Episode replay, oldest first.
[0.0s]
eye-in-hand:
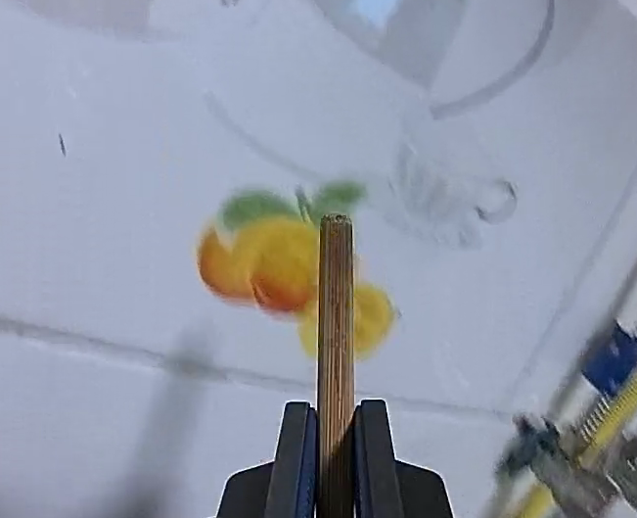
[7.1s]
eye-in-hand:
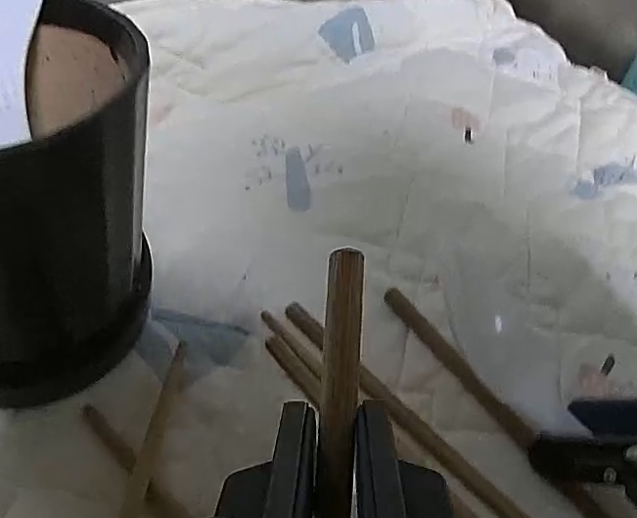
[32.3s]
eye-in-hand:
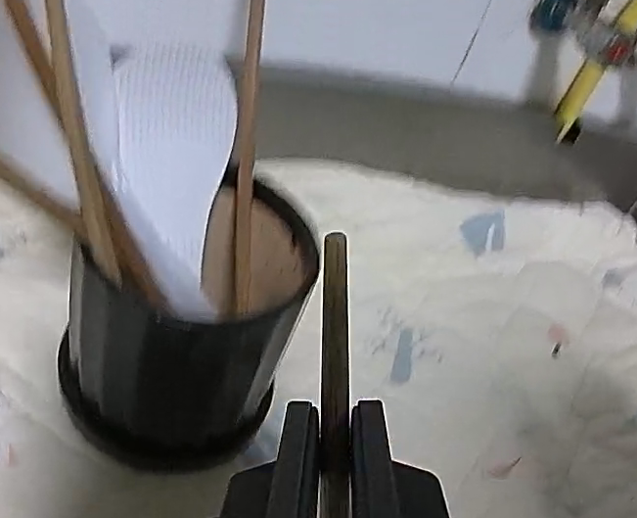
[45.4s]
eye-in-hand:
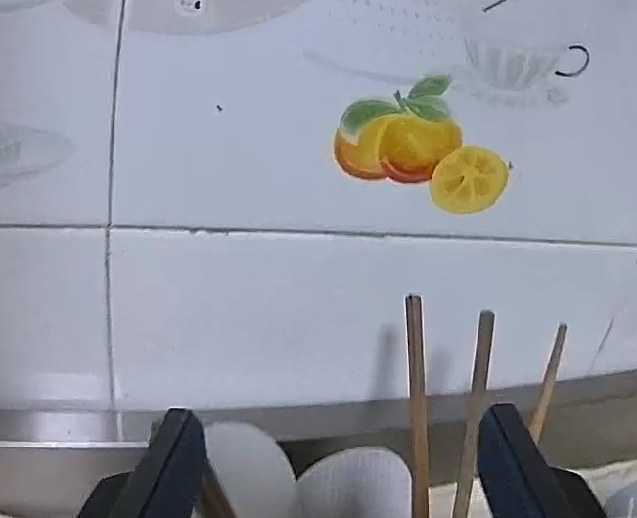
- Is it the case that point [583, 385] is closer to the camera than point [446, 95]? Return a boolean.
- False
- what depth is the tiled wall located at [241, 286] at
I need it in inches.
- The camera is 11.7 inches from the tiled wall located at [241, 286].
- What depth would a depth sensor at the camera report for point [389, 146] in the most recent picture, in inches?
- Depth: 11.1 inches.
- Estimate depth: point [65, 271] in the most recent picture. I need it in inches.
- Around 10.5 inches.
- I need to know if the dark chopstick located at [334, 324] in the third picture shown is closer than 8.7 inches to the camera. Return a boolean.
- True
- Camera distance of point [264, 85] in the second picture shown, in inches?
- Somewhere near 14.3 inches.
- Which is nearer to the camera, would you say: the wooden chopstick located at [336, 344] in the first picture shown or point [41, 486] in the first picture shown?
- Looks like the wooden chopstick located at [336, 344] in the first picture shown.
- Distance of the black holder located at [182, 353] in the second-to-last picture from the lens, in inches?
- Roughly 8.6 inches.
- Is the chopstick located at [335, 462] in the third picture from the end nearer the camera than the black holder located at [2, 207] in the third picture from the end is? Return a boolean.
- True
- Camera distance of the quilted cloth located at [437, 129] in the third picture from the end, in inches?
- The depth is 14.9 inches.
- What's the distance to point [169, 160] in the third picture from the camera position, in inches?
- I'd estimate 10.2 inches.
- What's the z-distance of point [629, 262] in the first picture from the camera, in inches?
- Roughly 14.1 inches.
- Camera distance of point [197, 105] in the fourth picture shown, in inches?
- The camera is 9.8 inches from point [197, 105] in the fourth picture shown.
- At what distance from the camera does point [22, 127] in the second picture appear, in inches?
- Looks like 7.1 inches.
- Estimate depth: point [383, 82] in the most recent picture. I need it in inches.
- 10.4 inches.
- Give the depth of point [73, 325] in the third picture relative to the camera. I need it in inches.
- 9.6 inches from the camera.
